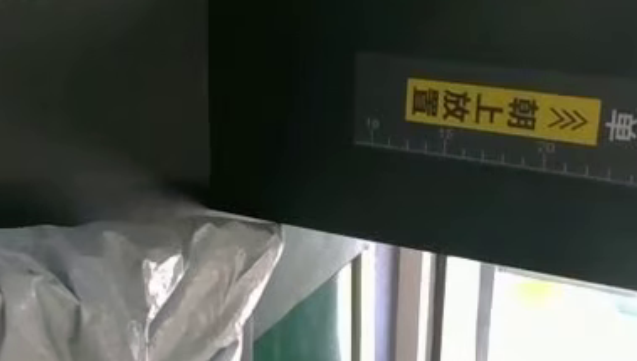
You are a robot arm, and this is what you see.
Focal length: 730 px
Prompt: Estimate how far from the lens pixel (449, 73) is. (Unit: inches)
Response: Approx. 13.4 inches.

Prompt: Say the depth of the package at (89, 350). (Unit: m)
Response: Approx. 0.263 metres.

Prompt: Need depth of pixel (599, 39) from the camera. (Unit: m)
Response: Approx. 0.304 metres.

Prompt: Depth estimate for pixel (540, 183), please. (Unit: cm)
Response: Approx. 33.1 centimetres.

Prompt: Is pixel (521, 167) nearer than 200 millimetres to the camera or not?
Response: No.

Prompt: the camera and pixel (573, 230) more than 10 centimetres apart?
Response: Yes.

